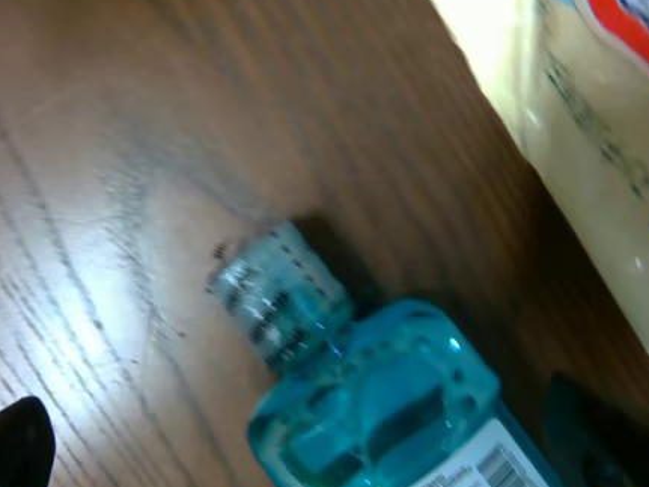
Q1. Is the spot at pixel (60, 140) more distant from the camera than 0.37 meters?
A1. No.

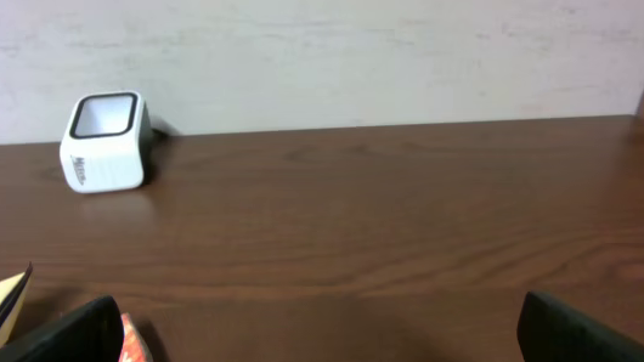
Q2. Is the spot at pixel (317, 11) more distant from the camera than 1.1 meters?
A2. No.

